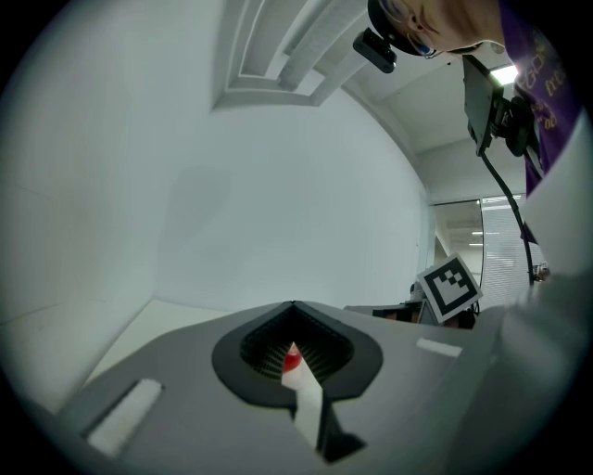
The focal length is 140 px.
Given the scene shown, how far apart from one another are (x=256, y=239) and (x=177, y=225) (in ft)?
0.983

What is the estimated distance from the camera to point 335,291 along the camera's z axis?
74.4cm

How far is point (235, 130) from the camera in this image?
0.501 meters

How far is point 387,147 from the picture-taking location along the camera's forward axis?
116.8 centimetres

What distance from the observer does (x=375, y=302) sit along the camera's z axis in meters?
0.955

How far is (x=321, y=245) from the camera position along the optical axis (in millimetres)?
697

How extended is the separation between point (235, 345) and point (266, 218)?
53.9cm

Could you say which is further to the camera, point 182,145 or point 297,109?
point 297,109

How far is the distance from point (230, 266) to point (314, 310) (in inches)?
19.15

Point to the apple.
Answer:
[292, 356]

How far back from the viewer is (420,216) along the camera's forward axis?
5.102 feet

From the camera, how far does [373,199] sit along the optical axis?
94.8 cm

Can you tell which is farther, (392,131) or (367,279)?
(392,131)

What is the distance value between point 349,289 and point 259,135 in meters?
0.970

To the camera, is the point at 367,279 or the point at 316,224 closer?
the point at 316,224

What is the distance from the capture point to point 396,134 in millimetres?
1695

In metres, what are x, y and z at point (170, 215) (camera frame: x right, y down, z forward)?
(-0.450, -0.072, 0.395)

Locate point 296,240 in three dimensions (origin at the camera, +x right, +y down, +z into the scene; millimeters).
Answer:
(-3, 22, 630)
